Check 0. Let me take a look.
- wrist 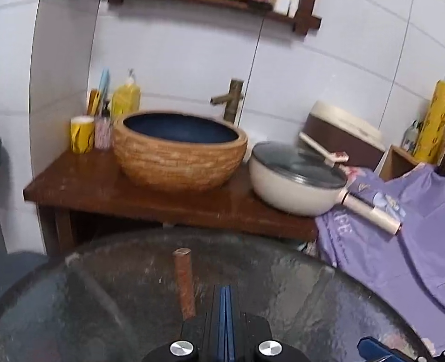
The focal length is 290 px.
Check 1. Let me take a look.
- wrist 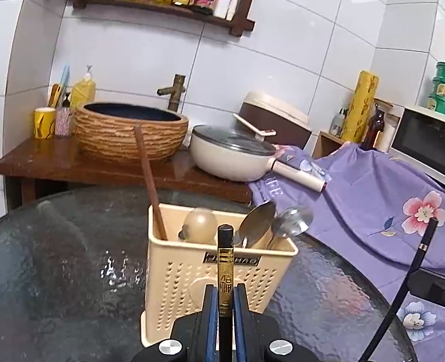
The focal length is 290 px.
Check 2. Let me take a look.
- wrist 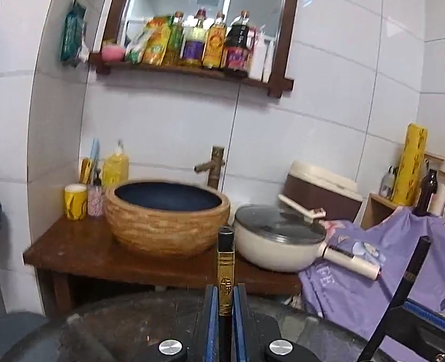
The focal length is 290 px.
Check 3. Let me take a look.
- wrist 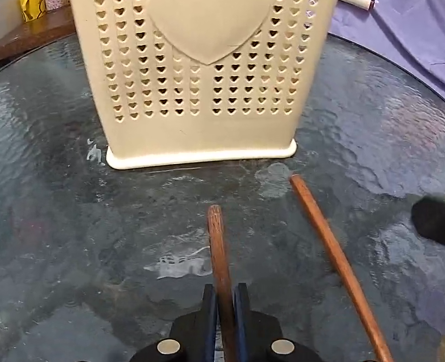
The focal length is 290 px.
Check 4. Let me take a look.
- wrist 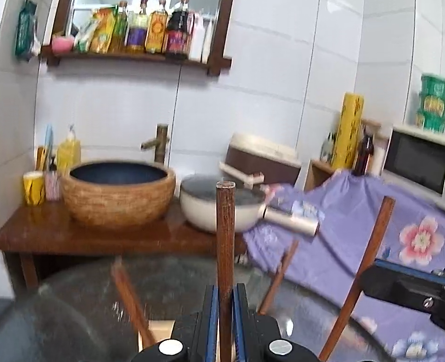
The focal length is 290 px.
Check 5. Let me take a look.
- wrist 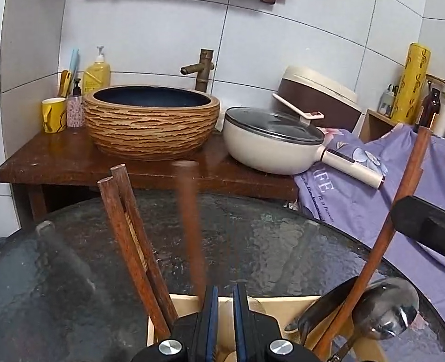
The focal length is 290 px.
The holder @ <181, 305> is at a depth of 16.2 centimetres.
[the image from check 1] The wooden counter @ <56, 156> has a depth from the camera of 77.9 centimetres.
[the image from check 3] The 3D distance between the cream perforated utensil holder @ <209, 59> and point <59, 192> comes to 12.8 centimetres.
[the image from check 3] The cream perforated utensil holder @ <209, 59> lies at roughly 14.1 centimetres from the camera.
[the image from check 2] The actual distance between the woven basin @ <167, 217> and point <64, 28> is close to 65.7 centimetres.
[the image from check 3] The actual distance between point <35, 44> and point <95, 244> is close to 67.0 centimetres.
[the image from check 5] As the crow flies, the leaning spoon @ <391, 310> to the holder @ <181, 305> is 13.9 centimetres.
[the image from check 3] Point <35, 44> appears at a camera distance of 53.6 centimetres.
